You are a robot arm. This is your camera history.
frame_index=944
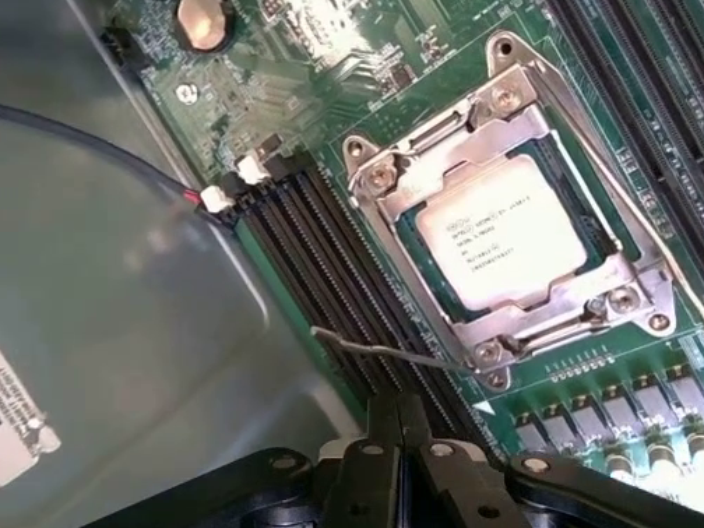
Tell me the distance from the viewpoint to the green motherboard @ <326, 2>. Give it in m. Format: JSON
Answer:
{"estimate_m": 0.176}
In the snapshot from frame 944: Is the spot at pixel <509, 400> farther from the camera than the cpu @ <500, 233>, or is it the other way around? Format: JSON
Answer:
{"estimate": "spot at pixel <509, 400>"}
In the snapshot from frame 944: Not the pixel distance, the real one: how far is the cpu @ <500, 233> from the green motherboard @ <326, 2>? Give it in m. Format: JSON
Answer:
{"estimate_m": 0.093}
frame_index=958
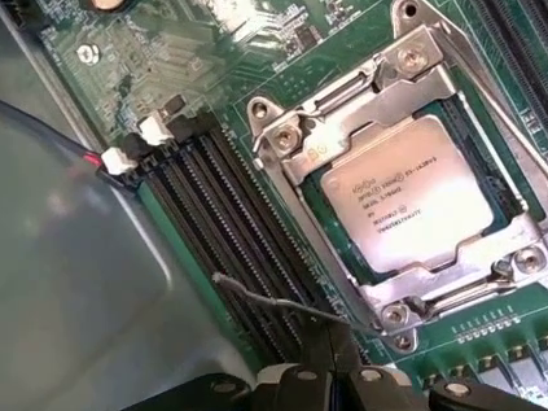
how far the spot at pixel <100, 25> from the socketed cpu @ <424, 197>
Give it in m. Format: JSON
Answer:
{"estimate_m": 0.130}
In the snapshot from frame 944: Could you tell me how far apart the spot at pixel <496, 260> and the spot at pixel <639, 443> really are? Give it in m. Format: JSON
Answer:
{"estimate_m": 0.081}
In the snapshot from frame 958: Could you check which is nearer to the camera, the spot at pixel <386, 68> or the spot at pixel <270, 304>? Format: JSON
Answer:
{"estimate": "spot at pixel <386, 68>"}
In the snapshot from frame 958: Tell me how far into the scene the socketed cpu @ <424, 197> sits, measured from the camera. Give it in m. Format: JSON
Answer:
{"estimate_m": 0.155}
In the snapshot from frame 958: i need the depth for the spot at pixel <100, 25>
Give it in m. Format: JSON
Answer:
{"estimate_m": 0.186}
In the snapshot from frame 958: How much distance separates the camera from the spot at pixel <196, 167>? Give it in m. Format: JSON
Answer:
{"estimate_m": 0.184}
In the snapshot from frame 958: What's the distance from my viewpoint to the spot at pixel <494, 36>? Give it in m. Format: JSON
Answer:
{"estimate_m": 0.140}
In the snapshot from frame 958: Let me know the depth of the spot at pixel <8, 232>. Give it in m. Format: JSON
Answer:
{"estimate_m": 0.153}
